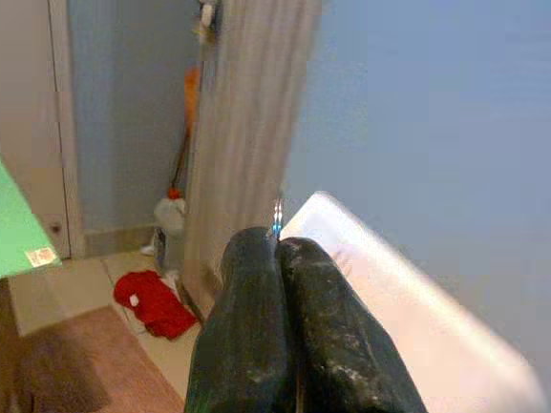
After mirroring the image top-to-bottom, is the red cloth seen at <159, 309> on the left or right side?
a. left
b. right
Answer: a
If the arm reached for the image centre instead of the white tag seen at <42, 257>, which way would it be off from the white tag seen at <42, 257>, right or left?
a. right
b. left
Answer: a
